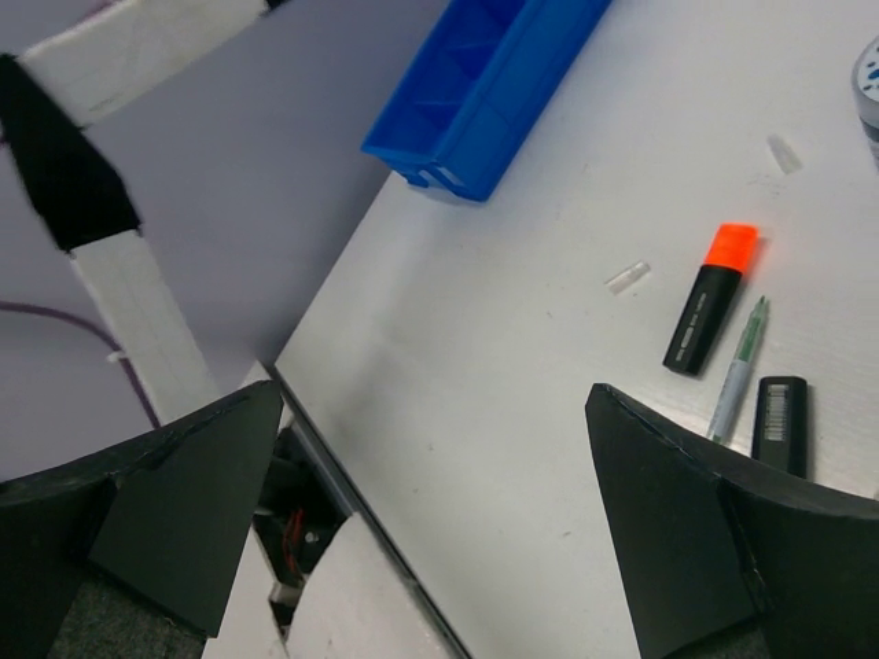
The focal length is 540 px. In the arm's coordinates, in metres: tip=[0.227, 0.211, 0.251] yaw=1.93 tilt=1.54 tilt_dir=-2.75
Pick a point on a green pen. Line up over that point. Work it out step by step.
Green pen: at (734, 390)
Where the gripper would land: (742, 559)
Gap right in the picture: about 0.027 m
Gap up in the picture: about 0.088 m
Picture right, in the arm's axes = (cos(yaw), sin(yaw)) = (cos(1.93), sin(1.93)) = (-0.352, 0.936)
Picture up, in the arm's axes = (-sin(yaw), cos(yaw)) = (-0.936, -0.352)
Move = gap right * picture right + gap up * picture up = 0.027 * (-0.352, 0.936) + 0.088 * (-0.936, -0.352) = (-0.092, -0.006) m
Target = tip + move = (0.227, 0.211) + (-0.092, -0.006) = (0.135, 0.205) m
Distance to move = sqrt((-0.092)^2 + (-0.006)^2) = 0.092 m
Already lined up (within 0.02 m)? 0.092 >= 0.02, so no
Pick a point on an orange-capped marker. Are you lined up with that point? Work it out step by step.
Orange-capped marker: at (731, 253)
Where the gripper would land: (742, 559)
Gap right in the picture: about 0.056 m, after correcting for the viewing angle (in raw pixels, the point is left of the landing spot)
Gap up in the picture: about 0.174 m
Picture right, in the arm's axes = (cos(yaw), sin(yaw)) = (cos(1.93), sin(1.93)) = (-0.352, 0.936)
Picture up, in the arm's axes = (-sin(yaw), cos(yaw)) = (-0.936, -0.352)
Move = gap right * picture right + gap up * picture up = 0.056 * (-0.352, 0.936) + 0.174 * (-0.936, -0.352) = (-0.183, -0.009) m
Target = tip + move = (0.227, 0.211) + (-0.183, -0.009) = (0.044, 0.202) m
Distance to move = sqrt((-0.183)^2 + (-0.009)^2) = 0.183 m
Lined up (within 0.02 m)? 0.183 >= 0.02, so no
